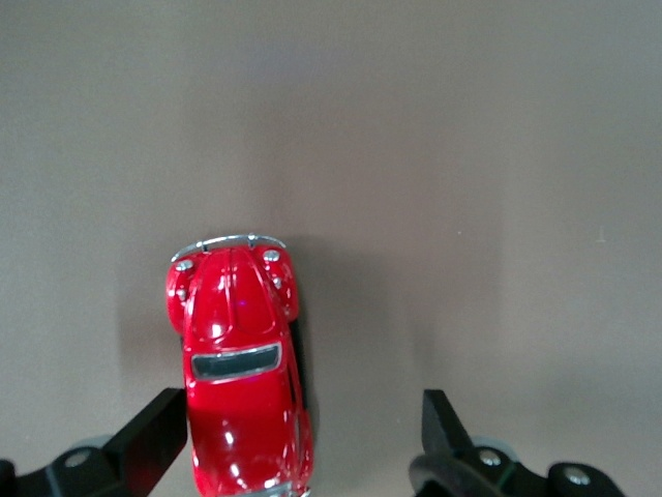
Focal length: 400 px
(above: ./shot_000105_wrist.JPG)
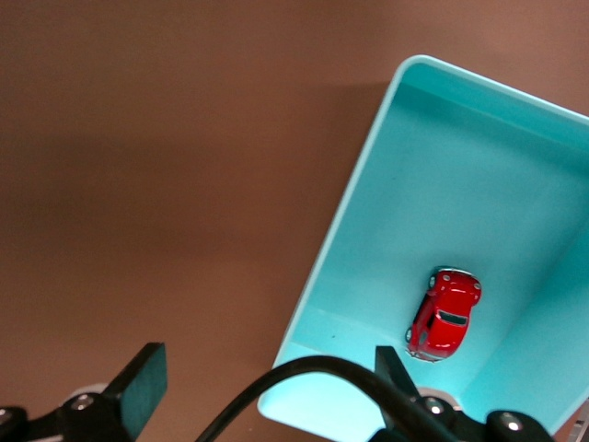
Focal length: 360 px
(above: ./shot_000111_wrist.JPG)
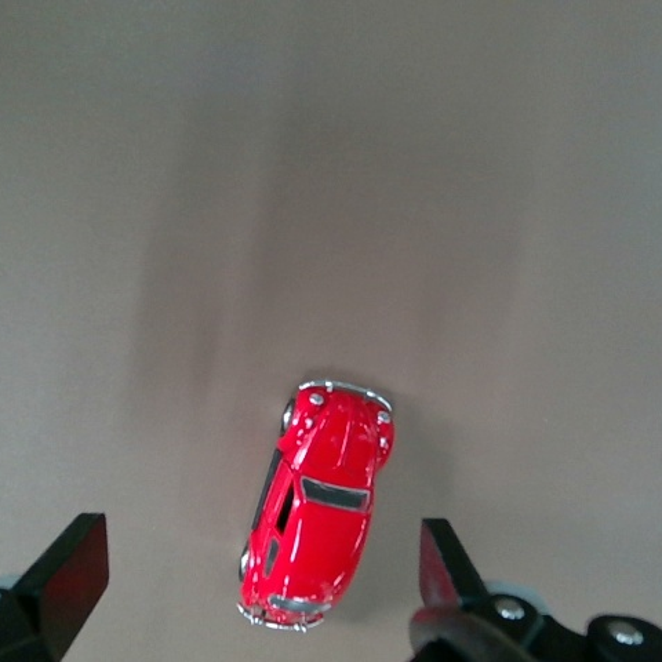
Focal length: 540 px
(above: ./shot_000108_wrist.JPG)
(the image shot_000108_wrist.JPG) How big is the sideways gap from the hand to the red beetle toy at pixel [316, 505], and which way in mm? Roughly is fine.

16 millimetres to the right.

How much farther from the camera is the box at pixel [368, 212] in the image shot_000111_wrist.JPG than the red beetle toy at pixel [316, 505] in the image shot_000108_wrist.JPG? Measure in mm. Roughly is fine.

145 millimetres.

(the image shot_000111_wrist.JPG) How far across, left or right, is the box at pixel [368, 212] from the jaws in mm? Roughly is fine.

81 millimetres to the right.

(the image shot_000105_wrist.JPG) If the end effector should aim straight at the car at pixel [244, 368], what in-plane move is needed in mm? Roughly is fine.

19 millimetres to the left, 24 millimetres up.

